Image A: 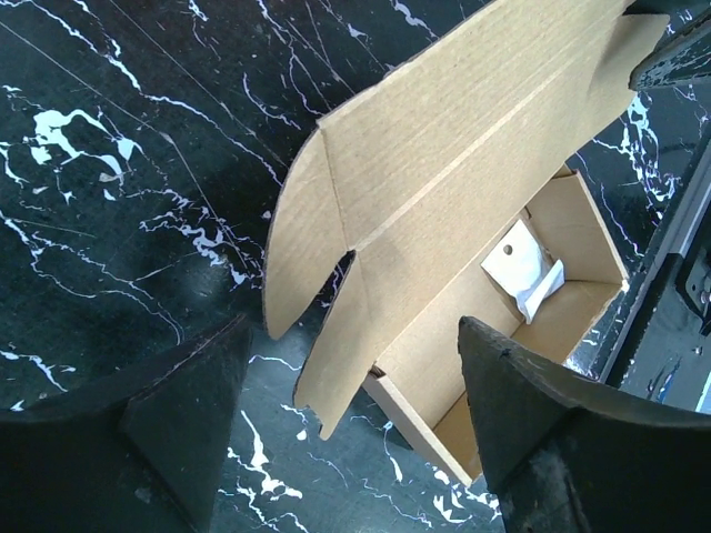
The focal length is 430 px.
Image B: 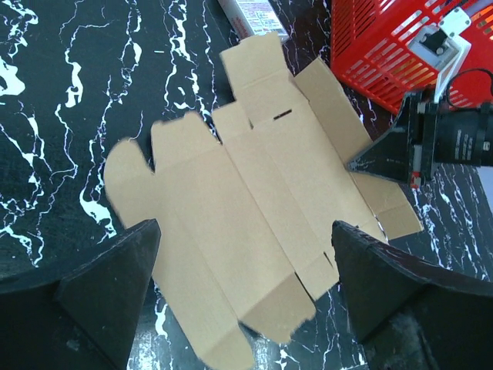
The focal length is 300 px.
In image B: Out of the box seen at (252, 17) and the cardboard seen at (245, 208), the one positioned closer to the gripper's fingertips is the cardboard.
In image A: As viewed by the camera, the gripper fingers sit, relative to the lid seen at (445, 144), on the left.
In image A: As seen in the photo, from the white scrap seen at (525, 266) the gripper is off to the left.
